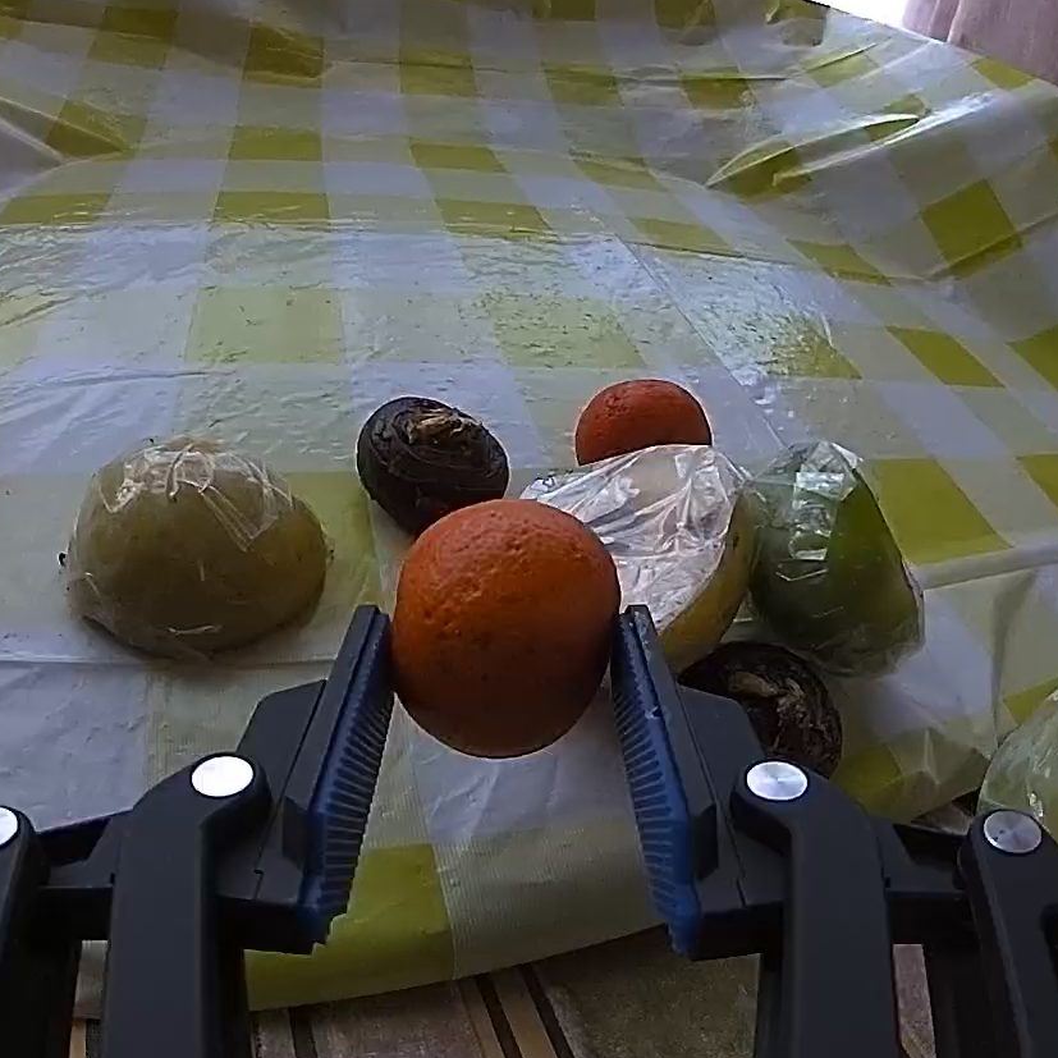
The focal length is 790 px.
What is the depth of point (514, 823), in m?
0.14
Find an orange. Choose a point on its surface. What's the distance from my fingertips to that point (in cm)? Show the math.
Where the fingertips would meet: pixel (505, 641), depth ≈ 13.1 cm
Orange: pixel (504, 595), depth ≈ 10.7 cm
Forward = object depth - fingertip depth = 10.7 - 13.1 = -2.4 cm
Right of the fingertips ≈ 0.0 cm
Down from the fingertips ≈ -1.3 cm
Straight-line distance = √(forward² + right² + down²) = √((-2.4)² + 0.0² + (-1.3)²) = 2.7 cm
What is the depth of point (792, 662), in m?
0.16
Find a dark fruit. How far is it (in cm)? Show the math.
Location: (426, 457)
Edges: (362, 485), (486, 430)
Apparent size = √((486 - 362)² + (485 - 430)²) = 136 px
True size ≈ 3.5 cm
Depth = focal length · true size / apparent size = 790 · 3.5 / 136 = 20.3 cm
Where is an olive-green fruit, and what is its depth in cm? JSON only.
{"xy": [192, 555], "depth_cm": 15.7}
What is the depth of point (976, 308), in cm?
44.2
